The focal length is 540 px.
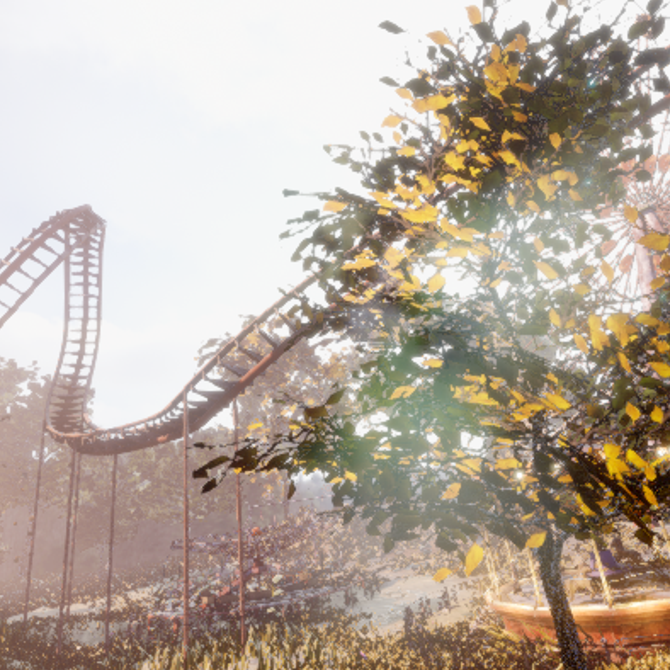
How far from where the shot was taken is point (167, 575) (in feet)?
179

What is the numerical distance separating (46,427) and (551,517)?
3416 cm

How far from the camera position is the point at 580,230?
5.48 meters

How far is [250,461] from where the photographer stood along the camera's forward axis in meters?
5.05

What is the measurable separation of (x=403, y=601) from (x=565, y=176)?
28.9 meters

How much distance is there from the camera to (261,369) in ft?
67.8

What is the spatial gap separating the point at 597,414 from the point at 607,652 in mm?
12184

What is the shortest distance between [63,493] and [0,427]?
13.0 m

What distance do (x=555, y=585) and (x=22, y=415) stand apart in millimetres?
87044

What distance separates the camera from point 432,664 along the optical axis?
1809 cm

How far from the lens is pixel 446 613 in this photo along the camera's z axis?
2477 centimetres

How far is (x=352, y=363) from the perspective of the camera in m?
75.4

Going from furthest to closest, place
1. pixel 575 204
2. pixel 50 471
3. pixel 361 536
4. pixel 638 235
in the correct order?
pixel 50 471, pixel 361 536, pixel 638 235, pixel 575 204

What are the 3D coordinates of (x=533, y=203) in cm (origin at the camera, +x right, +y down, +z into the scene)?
(177, -119, 463)

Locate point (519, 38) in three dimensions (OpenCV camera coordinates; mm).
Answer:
(1847, -2963, 4991)

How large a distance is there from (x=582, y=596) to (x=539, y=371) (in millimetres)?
16008

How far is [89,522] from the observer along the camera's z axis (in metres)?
70.9

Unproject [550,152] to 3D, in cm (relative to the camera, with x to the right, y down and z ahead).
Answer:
(197, -168, 469)

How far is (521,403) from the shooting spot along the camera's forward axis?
6620 millimetres

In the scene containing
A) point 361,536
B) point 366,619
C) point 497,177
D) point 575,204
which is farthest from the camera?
point 361,536

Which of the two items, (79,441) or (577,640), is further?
(79,441)

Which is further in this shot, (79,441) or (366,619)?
(79,441)

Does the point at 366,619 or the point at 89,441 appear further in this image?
the point at 89,441
